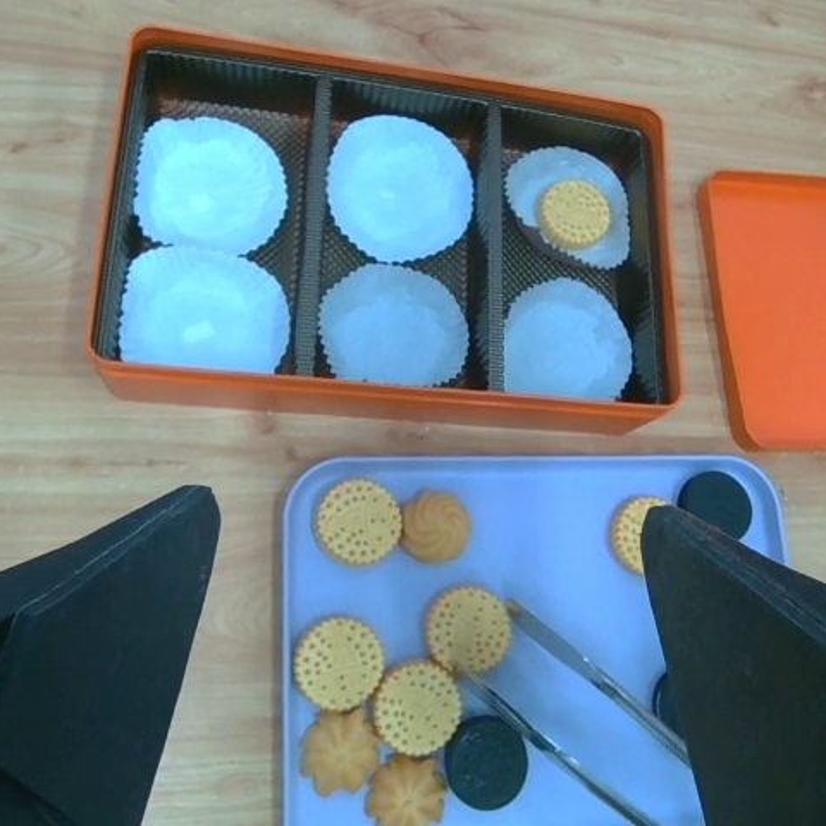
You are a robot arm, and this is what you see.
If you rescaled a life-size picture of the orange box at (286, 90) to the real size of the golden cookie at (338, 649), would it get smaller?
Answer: yes
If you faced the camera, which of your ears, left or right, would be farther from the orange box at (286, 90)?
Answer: left
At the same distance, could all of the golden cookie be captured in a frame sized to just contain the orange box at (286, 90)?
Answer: yes
